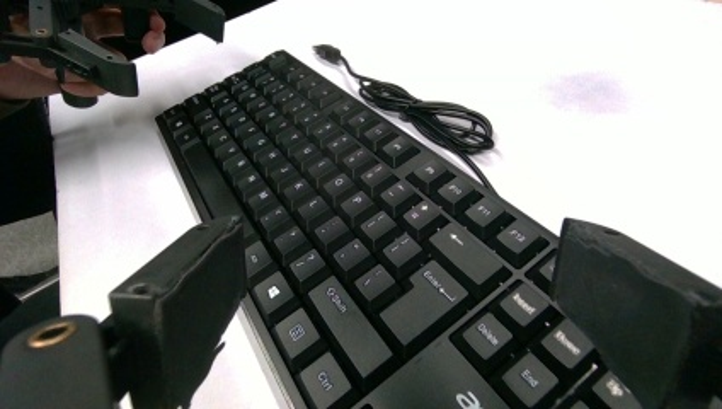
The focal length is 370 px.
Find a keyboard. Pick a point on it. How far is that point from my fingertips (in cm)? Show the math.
Where the fingertips would meet: pixel (389, 226), depth ~ 11.2 cm
Keyboard: pixel (407, 317), depth ~ 14.7 cm
Forward = object depth - fingertip depth = 14.7 - 11.2 = 3.5 cm
Right of the fingertips ~ 1.0 cm
Down from the fingertips ~ 3.8 cm
Total distance = sqrt(forward**2 + right**2 + down**2) = sqrt(3.5**2 + 1.0**2 + 3.8**2) = 5.3 cm
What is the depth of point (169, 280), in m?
0.063
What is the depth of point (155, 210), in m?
0.252
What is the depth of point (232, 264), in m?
0.083
